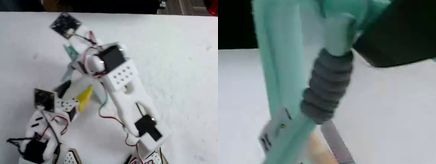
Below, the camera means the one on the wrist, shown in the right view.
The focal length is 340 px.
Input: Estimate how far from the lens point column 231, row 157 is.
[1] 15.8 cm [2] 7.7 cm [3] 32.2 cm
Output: 3
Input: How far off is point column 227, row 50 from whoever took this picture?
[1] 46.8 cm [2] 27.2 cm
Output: 1
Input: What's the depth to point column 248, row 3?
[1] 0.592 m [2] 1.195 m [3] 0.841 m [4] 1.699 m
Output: 1
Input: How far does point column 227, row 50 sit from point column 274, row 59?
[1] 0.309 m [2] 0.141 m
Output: 1
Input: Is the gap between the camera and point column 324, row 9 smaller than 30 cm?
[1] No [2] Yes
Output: 2
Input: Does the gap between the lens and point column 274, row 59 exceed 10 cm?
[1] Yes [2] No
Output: 1
